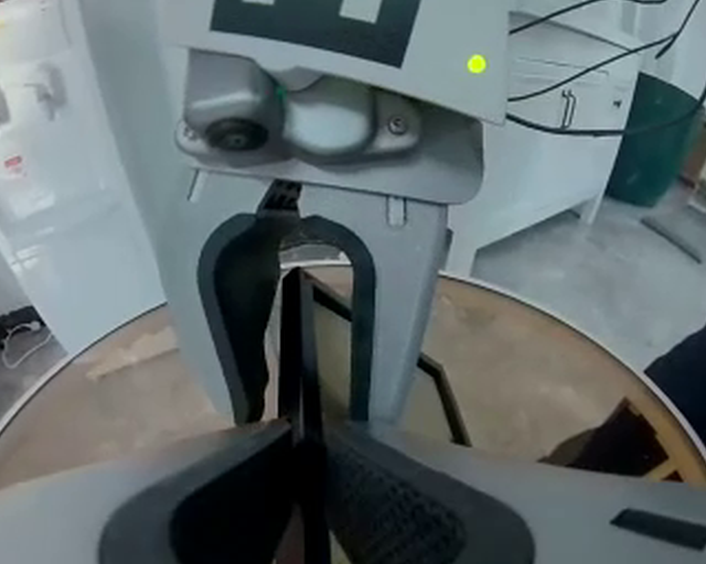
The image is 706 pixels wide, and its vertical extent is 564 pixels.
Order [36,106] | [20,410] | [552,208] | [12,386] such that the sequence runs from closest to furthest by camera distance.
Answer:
[20,410] < [36,106] < [12,386] < [552,208]

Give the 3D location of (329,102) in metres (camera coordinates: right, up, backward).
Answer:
(-0.006, 0.059, -0.101)

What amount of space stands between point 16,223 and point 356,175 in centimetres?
72.8

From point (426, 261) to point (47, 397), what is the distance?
1.102ft

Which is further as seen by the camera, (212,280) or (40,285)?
(40,285)

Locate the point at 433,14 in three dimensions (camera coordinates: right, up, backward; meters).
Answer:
(0.025, 0.075, -0.079)

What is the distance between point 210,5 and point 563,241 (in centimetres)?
155.7

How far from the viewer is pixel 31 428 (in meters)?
0.198

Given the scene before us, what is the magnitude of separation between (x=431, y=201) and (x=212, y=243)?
85 millimetres

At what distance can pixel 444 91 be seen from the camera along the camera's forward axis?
0.085 metres

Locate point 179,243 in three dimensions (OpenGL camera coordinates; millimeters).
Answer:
(-70, 15, -122)

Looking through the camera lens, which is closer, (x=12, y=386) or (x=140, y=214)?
(x=140, y=214)

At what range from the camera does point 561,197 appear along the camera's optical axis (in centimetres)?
116.3

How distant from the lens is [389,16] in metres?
0.079

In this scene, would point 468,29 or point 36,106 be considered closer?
point 468,29

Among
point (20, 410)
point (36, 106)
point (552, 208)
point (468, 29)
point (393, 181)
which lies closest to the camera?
point (468, 29)

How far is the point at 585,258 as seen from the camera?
4.090 feet

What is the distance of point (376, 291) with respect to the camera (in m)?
0.124

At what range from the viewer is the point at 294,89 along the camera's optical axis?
3.86 inches

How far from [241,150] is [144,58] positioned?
35.28 inches

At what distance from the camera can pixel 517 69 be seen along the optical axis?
26.48 inches

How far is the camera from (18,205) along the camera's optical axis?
43.8cm

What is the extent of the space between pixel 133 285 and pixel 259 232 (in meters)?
0.689
